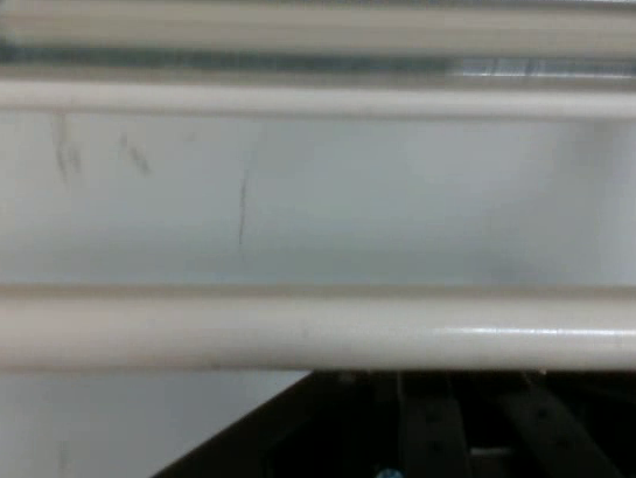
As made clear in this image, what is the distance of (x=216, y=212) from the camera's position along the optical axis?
34.3cm

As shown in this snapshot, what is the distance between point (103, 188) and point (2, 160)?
0.050m

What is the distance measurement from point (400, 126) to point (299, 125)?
5.1 centimetres

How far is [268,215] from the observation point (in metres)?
0.344

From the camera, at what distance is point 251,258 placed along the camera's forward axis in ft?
1.112

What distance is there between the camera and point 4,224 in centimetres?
33.7

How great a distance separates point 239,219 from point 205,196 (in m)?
0.020

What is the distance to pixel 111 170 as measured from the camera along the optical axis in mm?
345

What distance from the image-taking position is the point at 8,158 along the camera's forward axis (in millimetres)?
343

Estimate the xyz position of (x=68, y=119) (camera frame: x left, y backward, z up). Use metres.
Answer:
(0.123, -0.350, 0.059)

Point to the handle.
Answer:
[314, 325]

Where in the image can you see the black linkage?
(442, 463)

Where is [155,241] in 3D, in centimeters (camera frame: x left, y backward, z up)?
(7.8, -33.9, -0.1)

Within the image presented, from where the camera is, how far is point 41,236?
337mm

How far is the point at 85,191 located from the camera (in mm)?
342
